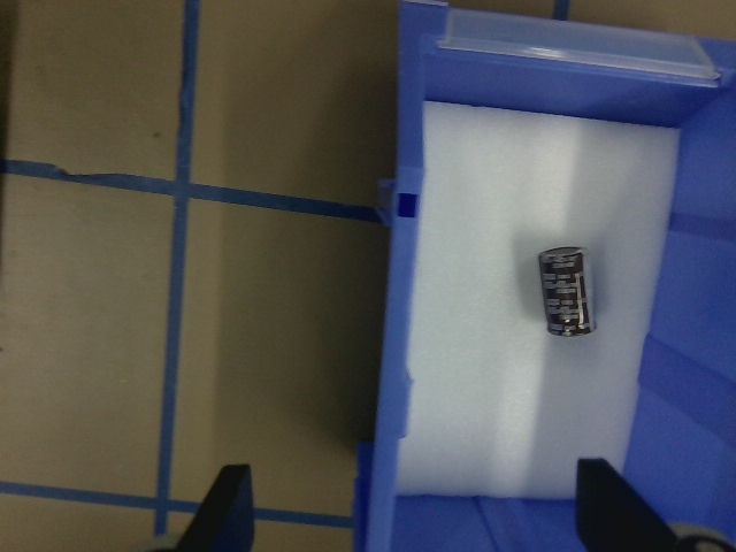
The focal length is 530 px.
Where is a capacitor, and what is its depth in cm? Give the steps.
Position in the image: (564, 265)
Edges: (563, 248), (572, 336)
Size in the image = sqrt((572 - 563)^2 + (336 - 248)^2) = 88 px
Actual size ≈ 6.0 cm
Depth = focal length * actual size / size in the image = 530 * 6.0 / 88 = 36.1 cm
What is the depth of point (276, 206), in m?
0.36
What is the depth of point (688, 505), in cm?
32.9
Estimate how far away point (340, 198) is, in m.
0.36
